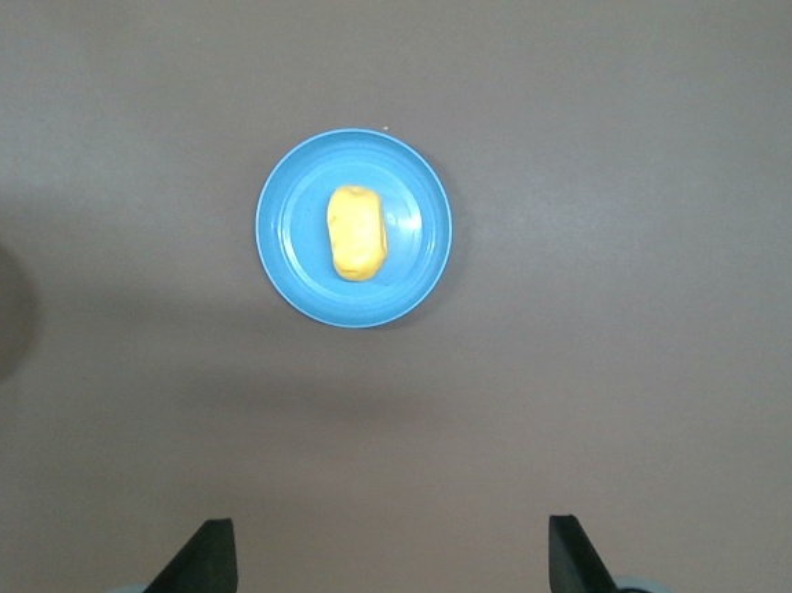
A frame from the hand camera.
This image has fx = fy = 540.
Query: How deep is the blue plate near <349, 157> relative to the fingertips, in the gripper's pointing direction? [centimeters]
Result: 40.0 cm.
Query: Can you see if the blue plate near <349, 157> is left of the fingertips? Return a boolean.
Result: True
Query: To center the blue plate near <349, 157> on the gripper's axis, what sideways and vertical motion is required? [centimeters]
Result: 6.4 cm to the left, 19.2 cm up.
